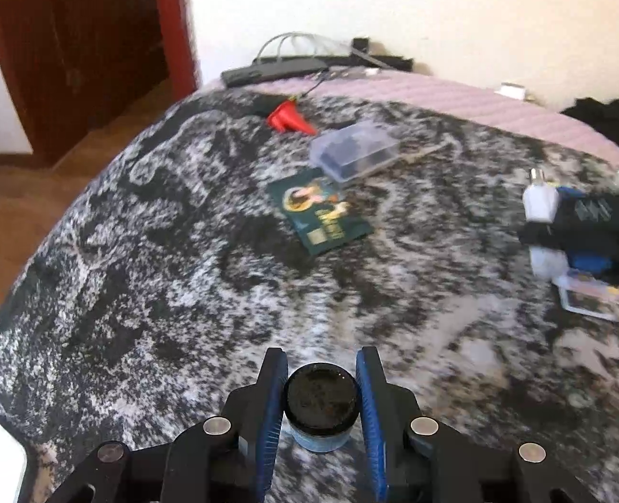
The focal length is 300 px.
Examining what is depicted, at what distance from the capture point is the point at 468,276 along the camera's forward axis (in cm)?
21.1

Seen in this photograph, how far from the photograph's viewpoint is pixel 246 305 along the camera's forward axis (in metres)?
0.207

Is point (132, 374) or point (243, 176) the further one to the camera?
point (243, 176)

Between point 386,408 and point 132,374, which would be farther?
point 132,374

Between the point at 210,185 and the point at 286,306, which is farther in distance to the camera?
the point at 210,185

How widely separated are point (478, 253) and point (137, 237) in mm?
290

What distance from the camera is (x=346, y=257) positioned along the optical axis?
0.748 ft

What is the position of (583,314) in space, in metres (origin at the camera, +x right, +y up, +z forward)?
(0.220, -0.050, 0.176)

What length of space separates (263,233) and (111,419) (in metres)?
0.181

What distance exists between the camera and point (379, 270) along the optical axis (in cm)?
22.1

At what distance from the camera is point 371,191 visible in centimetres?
26.6

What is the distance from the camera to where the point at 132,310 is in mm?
203

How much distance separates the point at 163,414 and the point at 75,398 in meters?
0.075

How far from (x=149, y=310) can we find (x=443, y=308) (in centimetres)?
20.9

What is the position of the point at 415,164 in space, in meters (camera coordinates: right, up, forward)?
(0.104, 0.086, 0.286)

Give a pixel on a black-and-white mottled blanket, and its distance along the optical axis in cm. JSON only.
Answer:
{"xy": [182, 275], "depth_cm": 22.4}

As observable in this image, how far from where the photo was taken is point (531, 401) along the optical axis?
148 millimetres

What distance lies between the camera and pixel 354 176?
0.899ft

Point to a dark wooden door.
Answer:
(77, 36)
